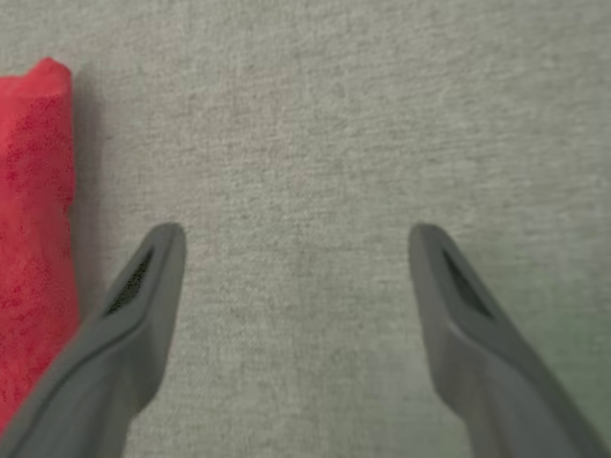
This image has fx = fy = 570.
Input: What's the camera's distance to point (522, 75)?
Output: 13.1 centimeters
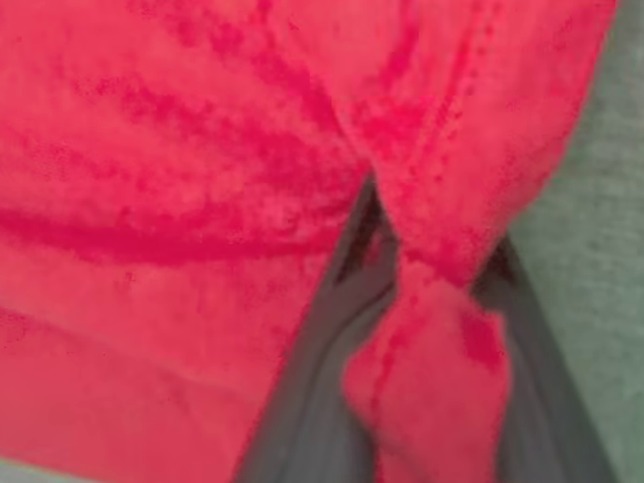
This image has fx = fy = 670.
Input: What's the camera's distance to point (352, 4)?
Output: 8.8 centimeters
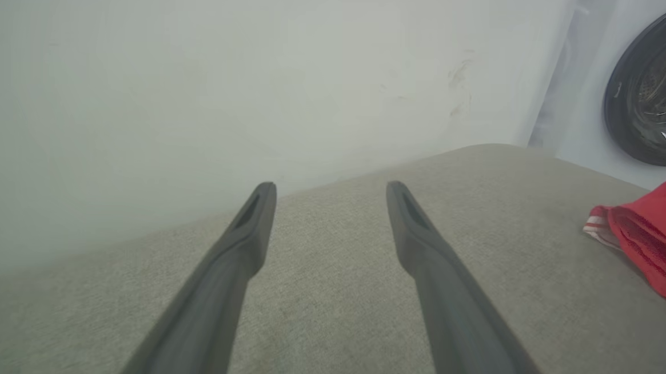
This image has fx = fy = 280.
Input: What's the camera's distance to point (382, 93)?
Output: 55.2 centimeters
